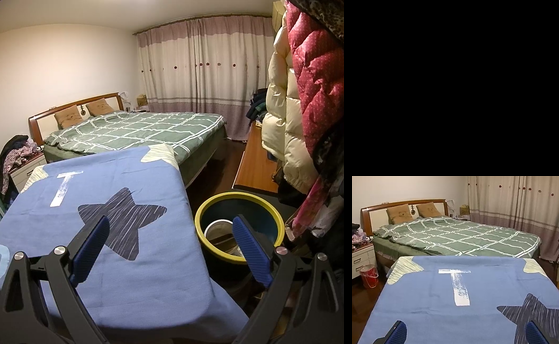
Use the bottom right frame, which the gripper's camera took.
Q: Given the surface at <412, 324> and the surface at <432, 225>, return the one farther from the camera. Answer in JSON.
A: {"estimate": "surface at <432, 225>"}
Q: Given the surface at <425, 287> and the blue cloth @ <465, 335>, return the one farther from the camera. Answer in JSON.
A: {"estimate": "surface at <425, 287>"}
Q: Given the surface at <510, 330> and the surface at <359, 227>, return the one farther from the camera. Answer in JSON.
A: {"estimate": "surface at <359, 227>"}
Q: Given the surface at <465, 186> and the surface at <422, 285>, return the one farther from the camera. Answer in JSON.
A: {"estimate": "surface at <465, 186>"}
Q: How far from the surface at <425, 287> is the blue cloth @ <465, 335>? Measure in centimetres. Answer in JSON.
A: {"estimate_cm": 21.8}
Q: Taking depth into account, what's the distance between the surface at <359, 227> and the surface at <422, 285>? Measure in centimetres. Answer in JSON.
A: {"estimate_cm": 205.8}
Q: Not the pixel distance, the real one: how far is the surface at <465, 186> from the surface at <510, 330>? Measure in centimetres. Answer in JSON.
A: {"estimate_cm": 395.6}
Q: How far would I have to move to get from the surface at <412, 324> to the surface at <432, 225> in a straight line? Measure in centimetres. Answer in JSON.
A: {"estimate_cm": 228.3}
